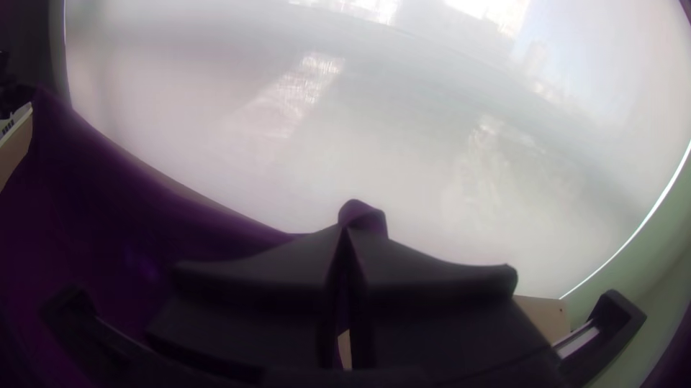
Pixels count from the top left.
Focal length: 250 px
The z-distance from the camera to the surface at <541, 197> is 27.7 cm.
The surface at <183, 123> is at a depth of 33.3 cm.
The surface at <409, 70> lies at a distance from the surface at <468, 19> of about 8.8 cm.
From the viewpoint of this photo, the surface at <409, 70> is 24.3 cm away.
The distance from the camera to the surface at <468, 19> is 19.7 cm.
